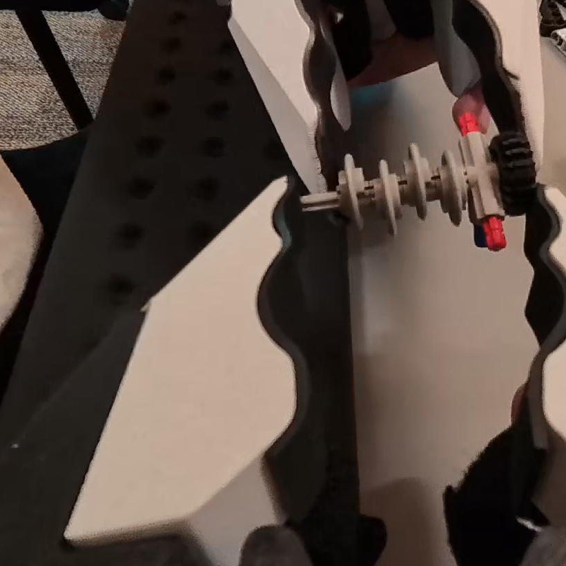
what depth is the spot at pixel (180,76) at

Approximately 253 mm.

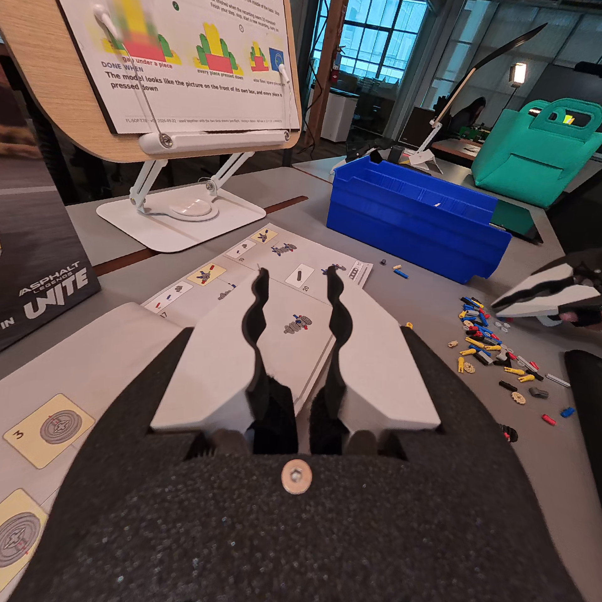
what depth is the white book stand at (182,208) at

Approximately 410 mm.

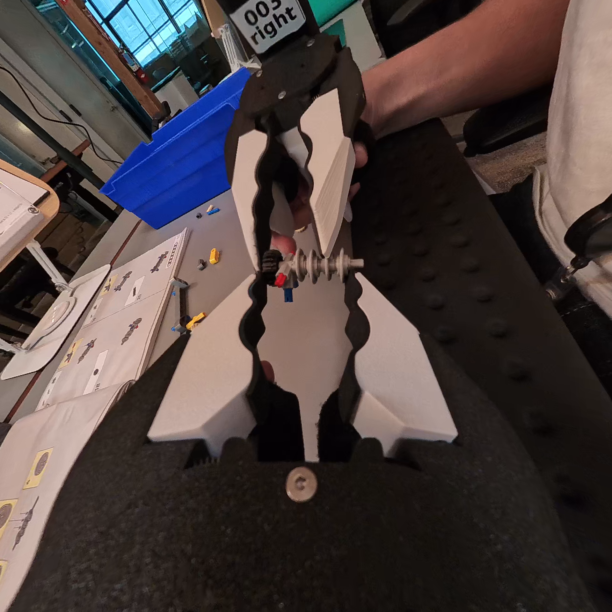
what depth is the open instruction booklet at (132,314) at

Approximately 350 mm.

